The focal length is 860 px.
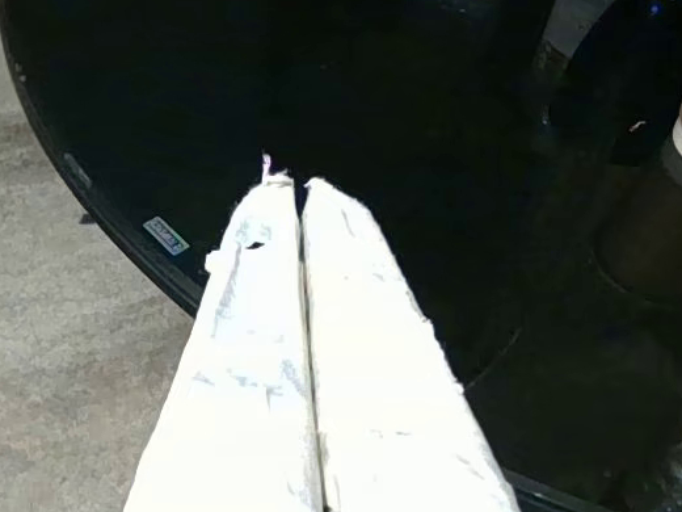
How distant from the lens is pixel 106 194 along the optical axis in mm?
403

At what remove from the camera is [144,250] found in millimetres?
385

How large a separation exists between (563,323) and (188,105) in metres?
0.222

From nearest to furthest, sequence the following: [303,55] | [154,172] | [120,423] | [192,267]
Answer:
[192,267] → [154,172] → [303,55] → [120,423]

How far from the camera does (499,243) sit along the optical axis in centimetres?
42.4

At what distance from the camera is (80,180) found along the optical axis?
0.410 meters

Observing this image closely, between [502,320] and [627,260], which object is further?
[627,260]

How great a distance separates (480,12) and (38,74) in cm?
28.1

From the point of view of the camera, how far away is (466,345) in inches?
14.93

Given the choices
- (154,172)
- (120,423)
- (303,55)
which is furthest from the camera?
(120,423)

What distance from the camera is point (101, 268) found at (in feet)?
3.013

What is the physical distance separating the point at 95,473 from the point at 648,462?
1.802 ft

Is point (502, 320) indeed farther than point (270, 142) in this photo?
No

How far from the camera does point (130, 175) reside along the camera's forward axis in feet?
1.360

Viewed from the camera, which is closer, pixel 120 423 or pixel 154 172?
pixel 154 172

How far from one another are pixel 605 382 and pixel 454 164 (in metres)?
0.139

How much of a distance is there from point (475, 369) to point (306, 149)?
150 millimetres

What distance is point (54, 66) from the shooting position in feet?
1.524

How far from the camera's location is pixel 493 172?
457 mm

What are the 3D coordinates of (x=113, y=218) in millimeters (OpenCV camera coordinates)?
(-110, -18, 396)

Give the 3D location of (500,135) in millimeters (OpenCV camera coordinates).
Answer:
(84, -65, 479)

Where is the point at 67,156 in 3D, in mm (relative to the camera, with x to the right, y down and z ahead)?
(-140, -51, 418)

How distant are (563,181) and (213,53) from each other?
208mm
